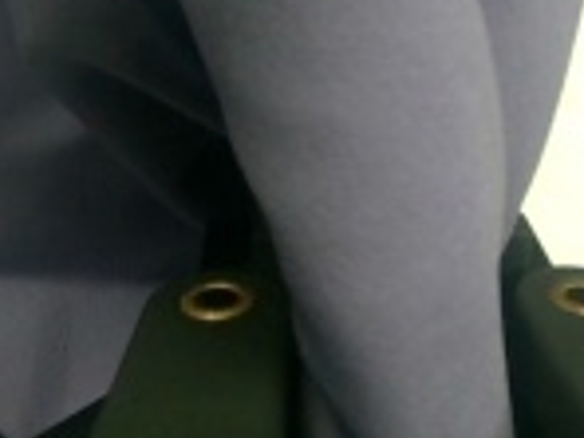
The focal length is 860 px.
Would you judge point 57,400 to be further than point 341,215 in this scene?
Yes

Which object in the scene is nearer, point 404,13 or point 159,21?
point 404,13

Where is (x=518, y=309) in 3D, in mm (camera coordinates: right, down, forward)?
(21, 9, 80)

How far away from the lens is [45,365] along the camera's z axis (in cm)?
13.6

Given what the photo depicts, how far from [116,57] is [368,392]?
0.05 metres

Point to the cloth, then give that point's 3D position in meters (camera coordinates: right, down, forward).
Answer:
(365, 88), at (0.006, -0.010, 0.067)

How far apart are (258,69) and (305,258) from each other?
0.63 inches

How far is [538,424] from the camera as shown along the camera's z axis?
0.240ft

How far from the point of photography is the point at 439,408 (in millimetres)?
70

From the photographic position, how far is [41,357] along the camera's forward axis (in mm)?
136

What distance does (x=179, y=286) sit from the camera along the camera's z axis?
0.09 m

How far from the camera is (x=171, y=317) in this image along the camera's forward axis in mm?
79

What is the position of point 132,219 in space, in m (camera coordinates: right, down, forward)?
(-0.023, 0.000, 0.125)

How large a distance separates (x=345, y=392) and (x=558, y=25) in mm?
51

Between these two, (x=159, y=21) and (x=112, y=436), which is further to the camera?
(x=159, y=21)

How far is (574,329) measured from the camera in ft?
0.25

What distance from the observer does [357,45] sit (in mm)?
67
